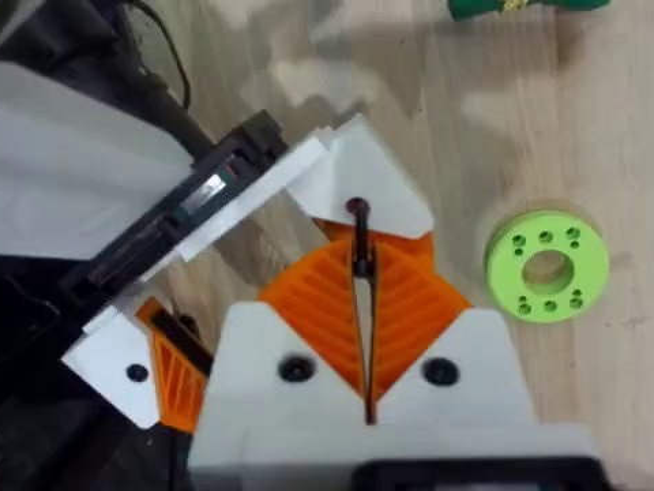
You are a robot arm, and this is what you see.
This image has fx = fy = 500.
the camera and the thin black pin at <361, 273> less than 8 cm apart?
no
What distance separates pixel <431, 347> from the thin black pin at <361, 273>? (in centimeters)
~4.2 cm
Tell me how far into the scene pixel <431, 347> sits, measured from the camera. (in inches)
~5.8 in
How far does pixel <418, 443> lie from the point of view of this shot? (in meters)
~0.102 m
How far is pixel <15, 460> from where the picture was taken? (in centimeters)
~176.6 cm
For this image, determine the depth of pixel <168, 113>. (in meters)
~0.203 m
